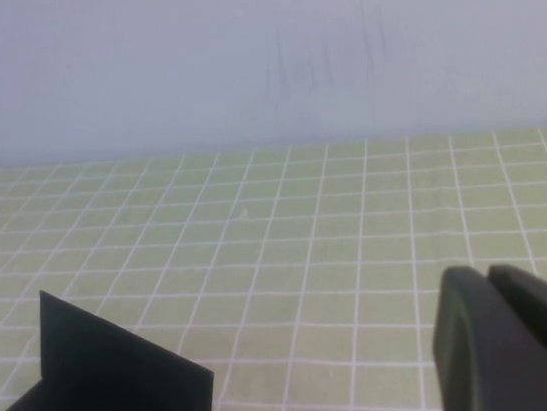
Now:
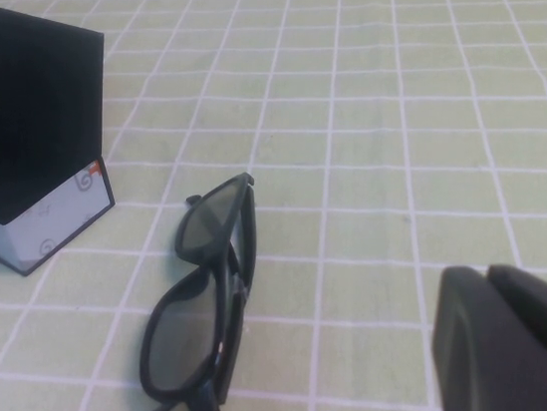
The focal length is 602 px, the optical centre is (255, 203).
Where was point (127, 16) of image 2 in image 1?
[211, 247]
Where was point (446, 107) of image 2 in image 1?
hidden
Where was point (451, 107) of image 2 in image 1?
hidden
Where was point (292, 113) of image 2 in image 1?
[382, 383]
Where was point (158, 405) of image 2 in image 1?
out of view
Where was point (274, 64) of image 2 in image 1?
[357, 313]
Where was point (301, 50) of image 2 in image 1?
[381, 294]
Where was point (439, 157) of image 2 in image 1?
out of view
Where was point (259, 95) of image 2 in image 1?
[347, 356]
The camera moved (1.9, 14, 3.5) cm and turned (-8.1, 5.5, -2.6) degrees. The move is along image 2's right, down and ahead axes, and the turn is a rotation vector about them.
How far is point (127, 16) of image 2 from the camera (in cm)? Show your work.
Match in image 1: (211, 247)
Lens distortion: small
With the camera's turn undone = (211, 247) rotated by (8.1, -5.5, 2.6) degrees = (152, 158)
Disparity in y = 158 - 16 = 142 px
Pixels from centre = 158 - 203 = -45 px
Depth = (focal length * move down - pixels from centre * move ahead) / disparity = (602 * 14 - (-45) * 3.5) / 142 = (8428 - (-157.5)) / 142 = 8585.5 / 142 = 60.5 cm
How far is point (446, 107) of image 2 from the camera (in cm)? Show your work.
Match in image 1: hidden, so can't triangulate
Depth ≈ 43.9 cm
